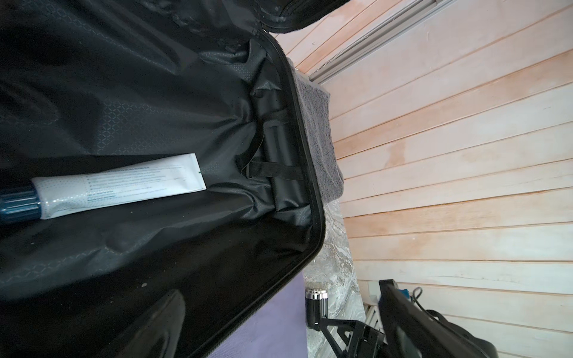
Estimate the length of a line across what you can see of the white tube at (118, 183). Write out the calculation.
Actual size ≈ 3.1 cm
Edges: (116, 169), (122, 203)
Size in the image = √((122 − 116)² + (203 − 169)²) = 35 px
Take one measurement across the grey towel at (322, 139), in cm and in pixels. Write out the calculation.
Actual size ≈ 30.3 cm
Edges: (310, 82), (335, 198)
Size in the image = √((335 − 310)² + (198 − 82)²) = 119 px
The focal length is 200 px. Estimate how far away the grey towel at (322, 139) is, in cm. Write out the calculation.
Depth = focal length × actual size / size in the image = 200 × 30.3 / 119 = 50.9 cm
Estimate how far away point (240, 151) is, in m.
0.31
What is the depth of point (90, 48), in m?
0.20
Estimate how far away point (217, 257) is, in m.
0.27
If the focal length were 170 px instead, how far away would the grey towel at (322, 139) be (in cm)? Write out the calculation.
Depth = focal length × actual size / size in the image = 170 × 30.3 / 119 = 43.3 cm
